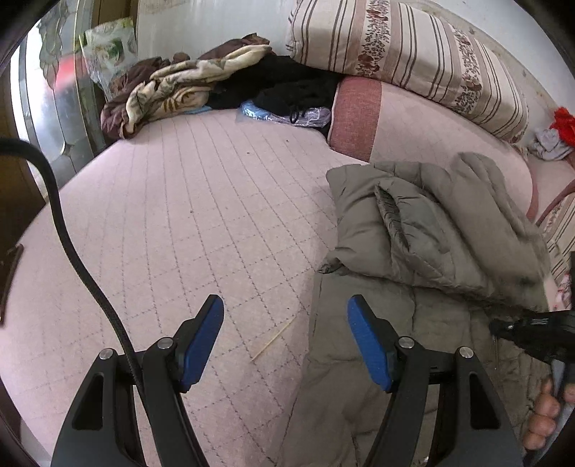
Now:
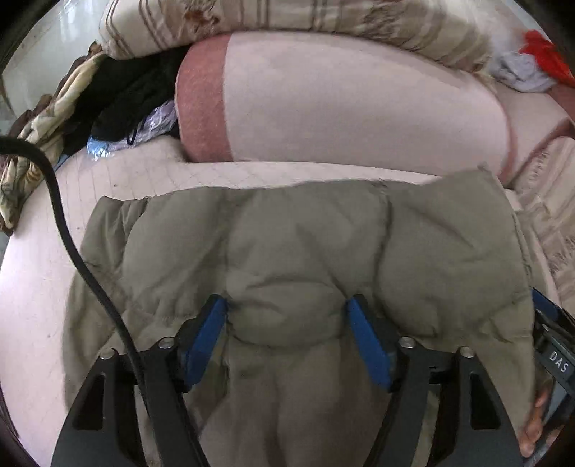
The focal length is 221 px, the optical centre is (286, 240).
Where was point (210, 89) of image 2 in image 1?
[368, 112]
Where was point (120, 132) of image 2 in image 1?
[285, 110]
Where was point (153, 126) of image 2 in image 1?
[312, 118]
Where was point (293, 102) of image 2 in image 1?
[415, 139]
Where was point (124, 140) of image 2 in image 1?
[286, 117]
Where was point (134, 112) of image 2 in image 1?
[298, 101]
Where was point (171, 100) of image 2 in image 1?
[328, 107]
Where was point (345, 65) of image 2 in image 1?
[444, 125]
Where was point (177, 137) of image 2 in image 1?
[324, 134]
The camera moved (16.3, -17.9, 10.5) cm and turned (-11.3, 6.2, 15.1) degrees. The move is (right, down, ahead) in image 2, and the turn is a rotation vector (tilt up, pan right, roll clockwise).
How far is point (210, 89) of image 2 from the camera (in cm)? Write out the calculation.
Match in image 1: (368, 112)
Lens distortion: too large to triangulate
Depth ≈ 25.2 cm
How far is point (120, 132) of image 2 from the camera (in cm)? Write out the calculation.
Match in image 1: (285, 110)
Lens distortion: too large to triangulate
Depth ≈ 28.9 cm
